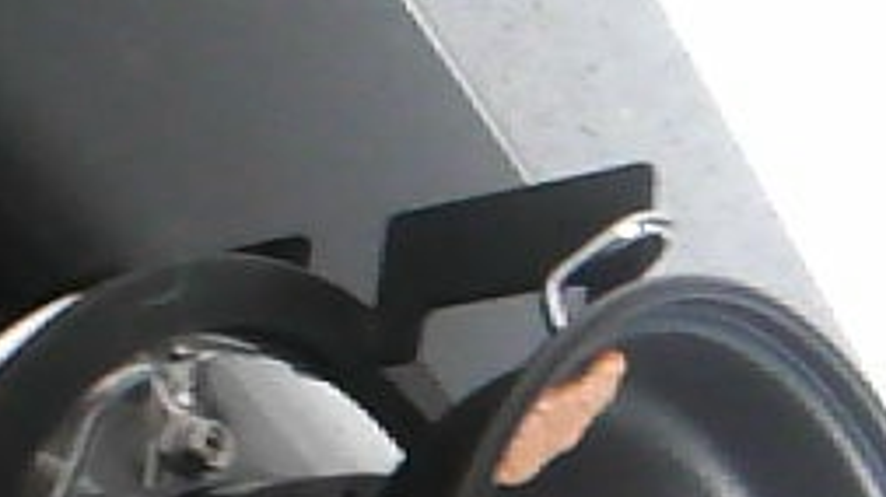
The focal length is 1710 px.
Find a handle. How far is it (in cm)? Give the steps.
Location: (488, 246)
Opposite edges: (379, 296), (653, 198)
Apparent size = √((653 - 379)² + (296 - 198)²) = 291 px
Actual size ≈ 4.9 cm
Distance = focal length · actual size / apparent size = 1710 · 4.9 / 291 = 28.8 cm
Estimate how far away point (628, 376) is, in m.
0.239
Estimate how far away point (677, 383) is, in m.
0.245
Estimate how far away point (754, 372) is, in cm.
24.8
